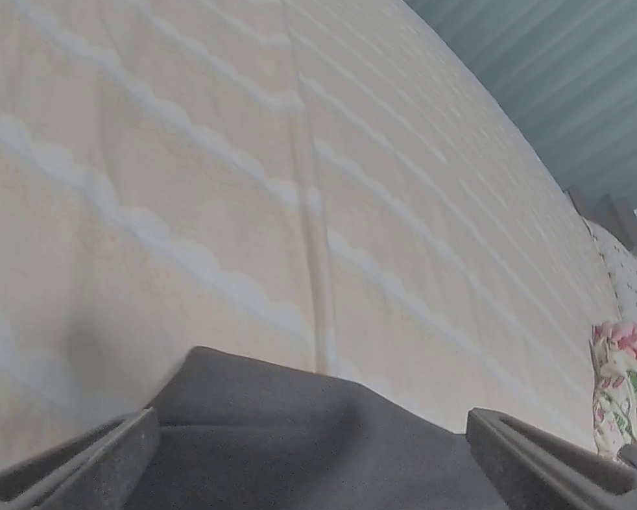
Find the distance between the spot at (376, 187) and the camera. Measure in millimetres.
Around 273 mm.
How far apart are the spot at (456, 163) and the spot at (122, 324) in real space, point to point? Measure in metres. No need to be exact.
Around 0.44 m.
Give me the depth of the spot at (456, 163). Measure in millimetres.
Around 431 mm.
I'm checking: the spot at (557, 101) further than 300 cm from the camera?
No.
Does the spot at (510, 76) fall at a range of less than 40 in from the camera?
No.
